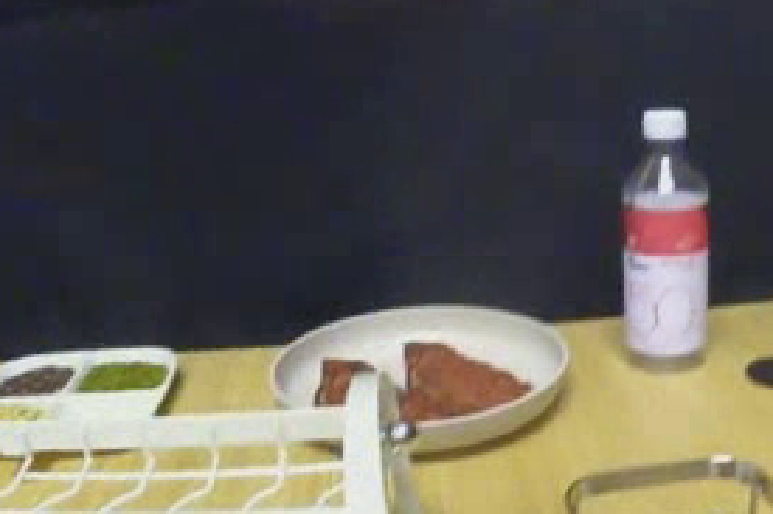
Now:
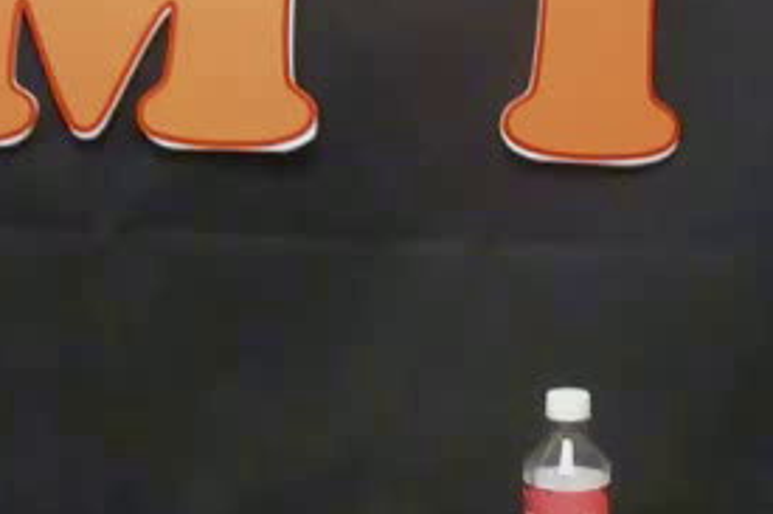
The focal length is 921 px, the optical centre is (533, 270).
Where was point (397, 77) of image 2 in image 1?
out of view
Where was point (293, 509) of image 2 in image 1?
[394, 258]
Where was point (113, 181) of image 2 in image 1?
out of view
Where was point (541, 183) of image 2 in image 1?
out of view
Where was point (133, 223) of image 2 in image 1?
out of view
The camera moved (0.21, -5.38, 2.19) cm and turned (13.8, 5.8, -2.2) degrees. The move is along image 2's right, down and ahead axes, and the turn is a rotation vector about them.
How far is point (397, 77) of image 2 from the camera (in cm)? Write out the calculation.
In image 1: out of view, so can't triangulate
Estimated depth: about 71.2 cm
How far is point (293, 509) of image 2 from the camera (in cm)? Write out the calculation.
In image 1: (394, 258)
Lens distortion: too large to triangulate
Estimated depth: about 69.8 cm
